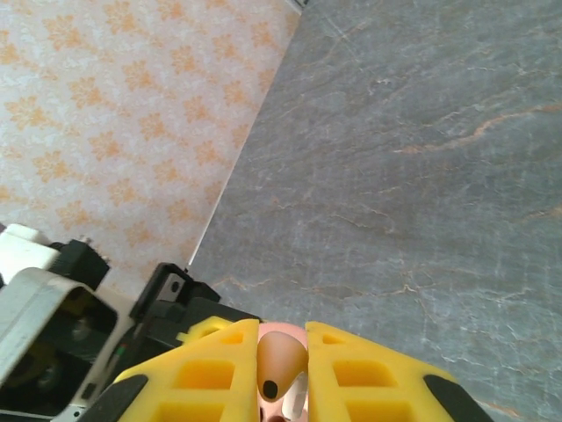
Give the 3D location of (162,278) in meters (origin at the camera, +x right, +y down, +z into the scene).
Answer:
(-0.069, 0.039, 0.191)

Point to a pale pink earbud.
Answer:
[283, 362]

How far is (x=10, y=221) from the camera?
57.9 centimetres

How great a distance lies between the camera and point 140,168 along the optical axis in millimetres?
681

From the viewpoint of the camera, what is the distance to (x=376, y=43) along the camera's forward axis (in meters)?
0.52

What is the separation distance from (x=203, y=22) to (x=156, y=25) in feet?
0.30

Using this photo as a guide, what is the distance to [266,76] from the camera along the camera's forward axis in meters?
0.78

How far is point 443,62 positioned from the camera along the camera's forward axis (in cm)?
41.7

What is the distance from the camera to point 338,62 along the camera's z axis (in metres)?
0.57

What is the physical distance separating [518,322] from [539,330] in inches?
0.57

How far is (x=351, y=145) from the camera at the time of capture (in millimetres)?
484

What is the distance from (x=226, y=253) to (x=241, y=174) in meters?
0.16

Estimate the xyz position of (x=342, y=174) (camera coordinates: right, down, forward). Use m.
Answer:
(0.080, -0.047, 0.478)

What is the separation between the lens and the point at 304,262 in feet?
1.56

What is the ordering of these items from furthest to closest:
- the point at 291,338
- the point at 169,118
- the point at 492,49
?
the point at 169,118 → the point at 492,49 → the point at 291,338

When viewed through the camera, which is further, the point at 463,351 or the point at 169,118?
the point at 169,118

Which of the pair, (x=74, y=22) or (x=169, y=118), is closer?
(x=74, y=22)

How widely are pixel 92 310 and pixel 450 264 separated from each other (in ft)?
1.02
